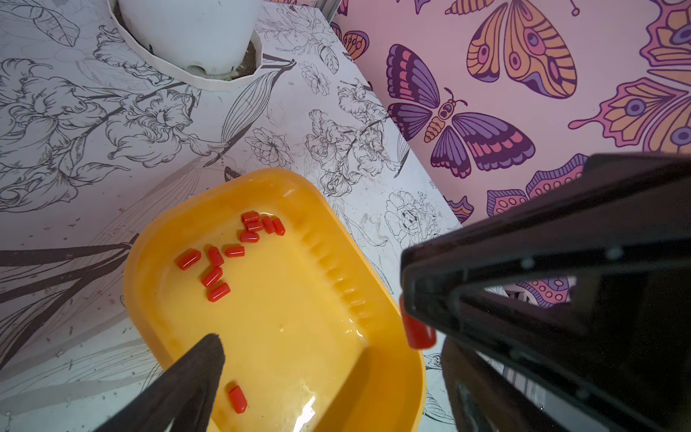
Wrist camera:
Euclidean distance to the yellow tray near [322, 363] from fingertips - 17.9 centimetres.
